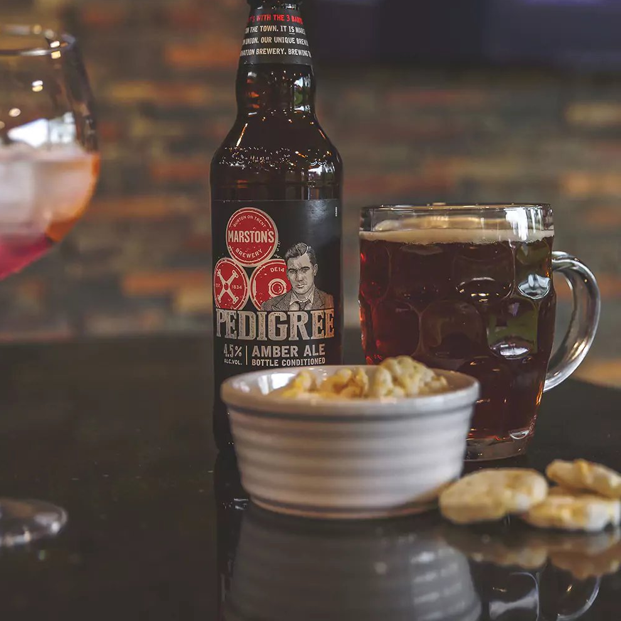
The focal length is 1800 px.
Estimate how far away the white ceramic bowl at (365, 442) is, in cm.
69.4
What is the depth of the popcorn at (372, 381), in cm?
72.8
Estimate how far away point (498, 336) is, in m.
0.808
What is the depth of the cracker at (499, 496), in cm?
67.9
